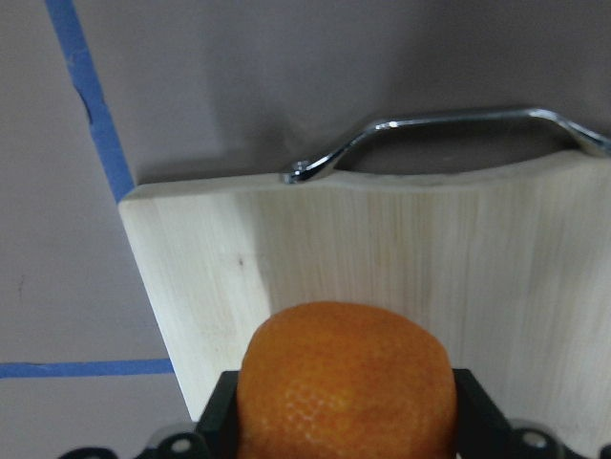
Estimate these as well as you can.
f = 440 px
### Distance of the surface at column 485, row 321 from camera < 0.3 m? Yes or no?
yes

### What is the distance between the camera and the surface at column 475, row 428 in metres? Tell me briefly.
0.126 m, roughly.

### How much is the distance from the surface at column 250, row 197 to the surface at column 311, row 315 in metres? Answer in a sentence.
They're about 0.050 m apart.

### Checking: how far is the surface at column 250, row 197 from my camera right now in metres? Answer in a sentence.
The depth is 0.165 m.

### Between the surface at column 150, row 229 and the surface at column 311, row 315, which is at greater depth? Answer in a sentence.
My answer is the surface at column 150, row 229.

